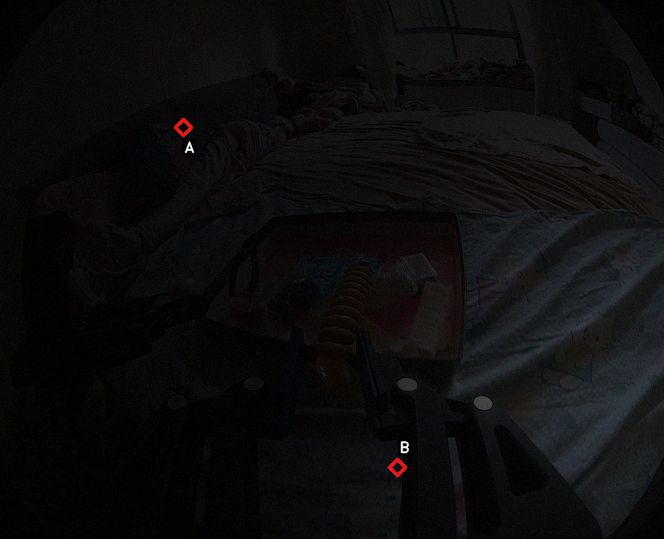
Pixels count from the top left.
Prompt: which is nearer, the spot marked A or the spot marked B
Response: the spot marked B

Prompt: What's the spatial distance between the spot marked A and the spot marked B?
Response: 112.3 cm

